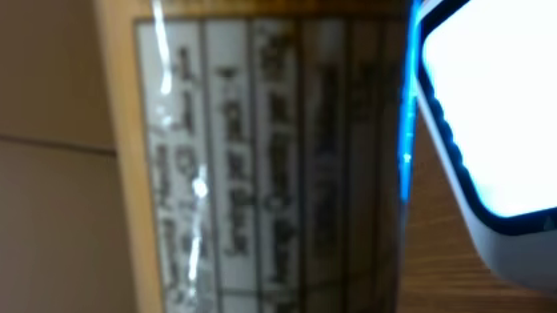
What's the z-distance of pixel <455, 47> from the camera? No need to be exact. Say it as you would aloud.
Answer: Fifteen centimetres.
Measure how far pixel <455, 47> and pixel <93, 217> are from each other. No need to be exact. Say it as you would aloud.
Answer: Eighty-three centimetres.
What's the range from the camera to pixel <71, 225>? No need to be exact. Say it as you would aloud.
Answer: Eighty-two centimetres.
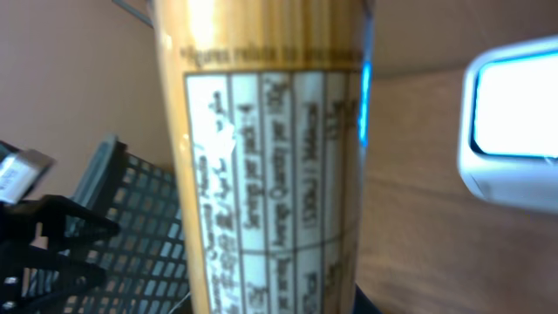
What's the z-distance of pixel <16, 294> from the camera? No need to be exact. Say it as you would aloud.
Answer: Twenty-two centimetres.
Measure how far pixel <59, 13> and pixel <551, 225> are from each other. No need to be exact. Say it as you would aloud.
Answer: Ninety-seven centimetres.
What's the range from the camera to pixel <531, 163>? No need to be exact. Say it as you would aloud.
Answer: Twenty-one centimetres.
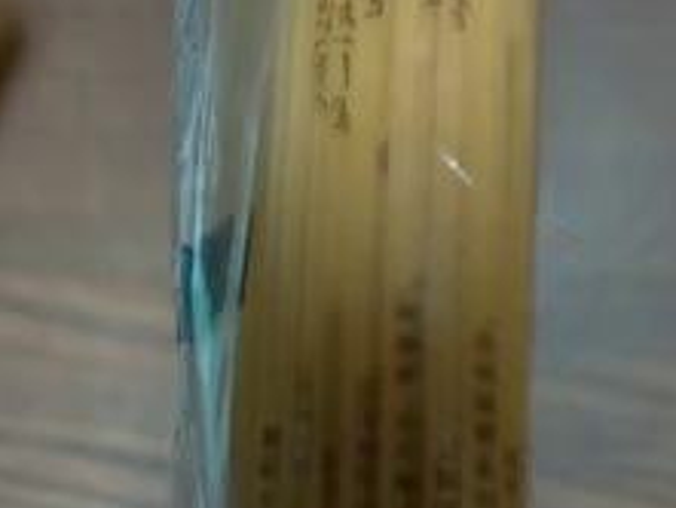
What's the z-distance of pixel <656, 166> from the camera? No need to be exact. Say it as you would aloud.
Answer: Twenty-five centimetres.
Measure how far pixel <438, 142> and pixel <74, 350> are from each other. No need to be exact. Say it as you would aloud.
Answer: Nineteen centimetres.
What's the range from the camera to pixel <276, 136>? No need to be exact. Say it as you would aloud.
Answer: Seven centimetres.
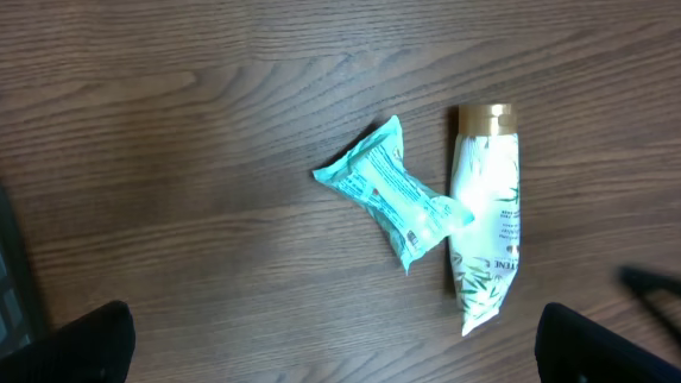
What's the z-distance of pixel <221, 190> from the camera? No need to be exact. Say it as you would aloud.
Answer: Thirty-three centimetres.
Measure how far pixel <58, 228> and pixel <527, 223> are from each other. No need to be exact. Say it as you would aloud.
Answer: Forty-three centimetres.
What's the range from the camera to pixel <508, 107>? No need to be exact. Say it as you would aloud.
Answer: Thirty-three centimetres.
